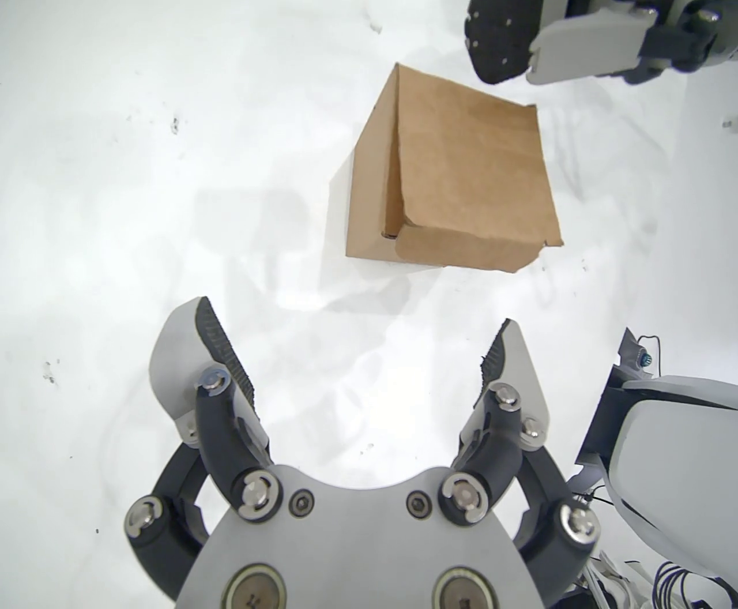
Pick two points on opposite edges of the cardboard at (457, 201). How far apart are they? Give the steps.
True size ≈ 8.5 cm
Edges: (452, 265), (468, 88)
Size in pixels = √((468 − 452)² + (265 − 88)²) = 178 px
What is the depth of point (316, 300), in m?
0.197
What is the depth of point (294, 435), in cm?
20.1
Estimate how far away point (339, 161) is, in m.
0.193
